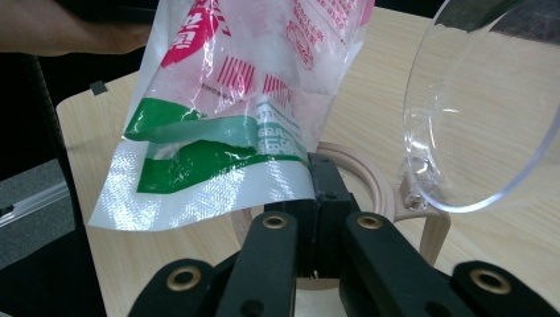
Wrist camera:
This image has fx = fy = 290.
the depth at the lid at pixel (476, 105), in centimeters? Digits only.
12
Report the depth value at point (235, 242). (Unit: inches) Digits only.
9
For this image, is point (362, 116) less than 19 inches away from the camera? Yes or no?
yes
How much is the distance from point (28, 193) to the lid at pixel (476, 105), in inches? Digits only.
63
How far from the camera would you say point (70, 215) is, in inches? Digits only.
44
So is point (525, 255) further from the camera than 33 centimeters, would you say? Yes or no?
no
